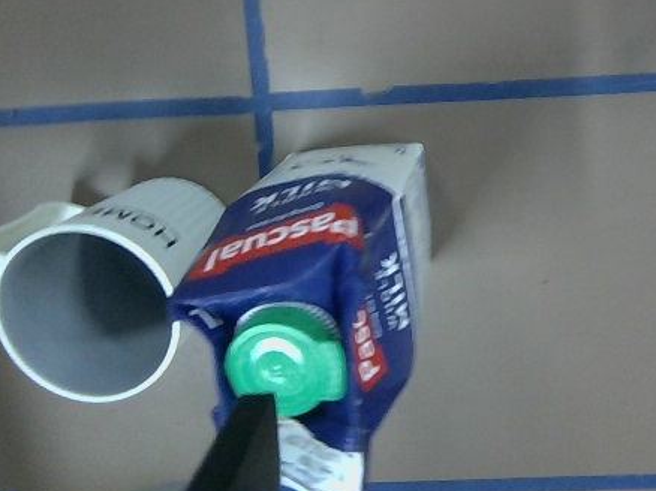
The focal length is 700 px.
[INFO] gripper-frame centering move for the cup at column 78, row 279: 192 millimetres to the left; 28 millimetres down
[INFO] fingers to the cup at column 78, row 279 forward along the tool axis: 190 millimetres
